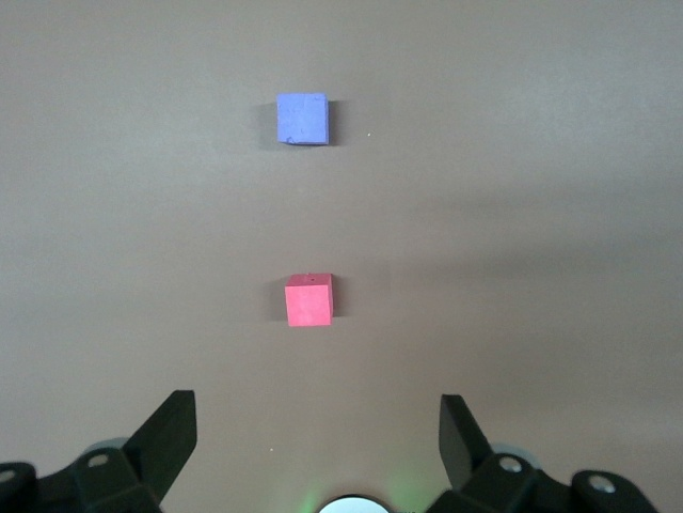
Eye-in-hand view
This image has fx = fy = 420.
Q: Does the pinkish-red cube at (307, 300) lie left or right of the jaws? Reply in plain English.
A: Relative to the end effector, the pinkish-red cube at (307, 300) falls on the left.
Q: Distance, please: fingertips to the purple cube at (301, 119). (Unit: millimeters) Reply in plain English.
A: The distance separating the purple cube at (301, 119) from the fingertips is 429 millimetres.
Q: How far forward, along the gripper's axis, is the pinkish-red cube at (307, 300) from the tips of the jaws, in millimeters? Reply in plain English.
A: The gripper's remaining advance to be level with the pinkish-red cube at (307, 300) is 407 millimetres.
